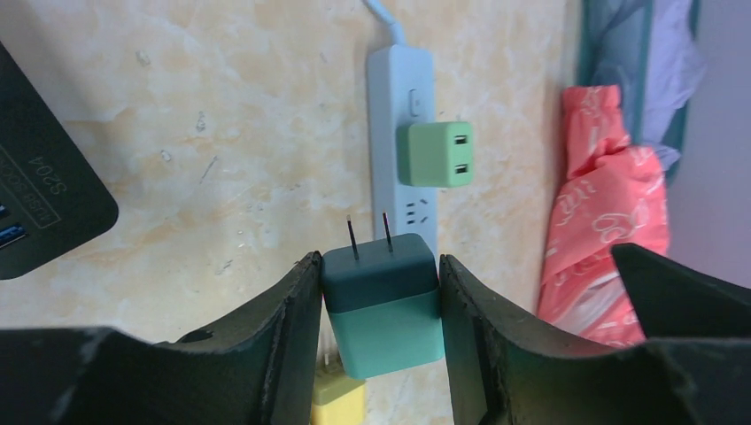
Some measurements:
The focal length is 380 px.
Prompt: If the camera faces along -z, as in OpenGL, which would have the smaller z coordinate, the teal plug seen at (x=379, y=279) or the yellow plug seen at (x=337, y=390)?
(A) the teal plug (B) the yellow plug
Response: (B)

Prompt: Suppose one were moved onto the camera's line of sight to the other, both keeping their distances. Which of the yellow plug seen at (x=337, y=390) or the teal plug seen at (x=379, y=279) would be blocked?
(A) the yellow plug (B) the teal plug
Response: (A)

